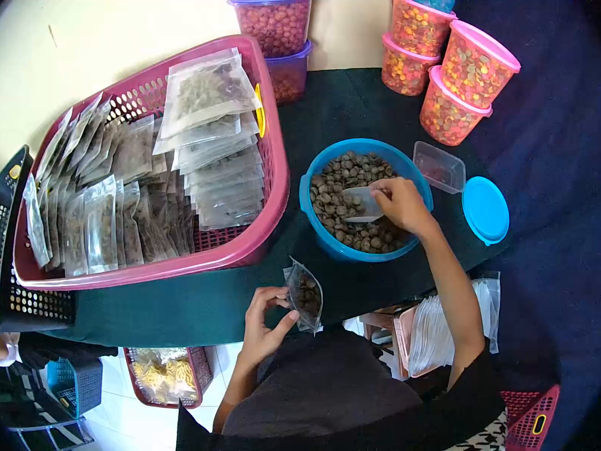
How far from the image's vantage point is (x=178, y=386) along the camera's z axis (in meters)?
0.761

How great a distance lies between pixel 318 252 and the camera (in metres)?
0.570

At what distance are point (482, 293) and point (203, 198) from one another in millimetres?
777

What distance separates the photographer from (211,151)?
11.66 inches

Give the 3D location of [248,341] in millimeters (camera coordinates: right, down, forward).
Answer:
(-71, 163, 289)

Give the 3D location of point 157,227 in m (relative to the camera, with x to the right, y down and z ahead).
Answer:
(-0.271, 0.005, 0.379)

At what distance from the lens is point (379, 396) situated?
257 millimetres

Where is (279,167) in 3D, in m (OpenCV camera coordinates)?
(-0.019, -0.052, 0.204)

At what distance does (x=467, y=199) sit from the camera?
1.653ft

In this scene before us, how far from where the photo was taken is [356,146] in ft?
1.257

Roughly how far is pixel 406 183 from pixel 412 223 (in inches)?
2.33

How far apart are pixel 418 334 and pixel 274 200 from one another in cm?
59.1

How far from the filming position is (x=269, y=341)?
0.282m

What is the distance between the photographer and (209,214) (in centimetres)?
43.7

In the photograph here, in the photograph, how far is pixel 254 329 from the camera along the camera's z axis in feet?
0.945
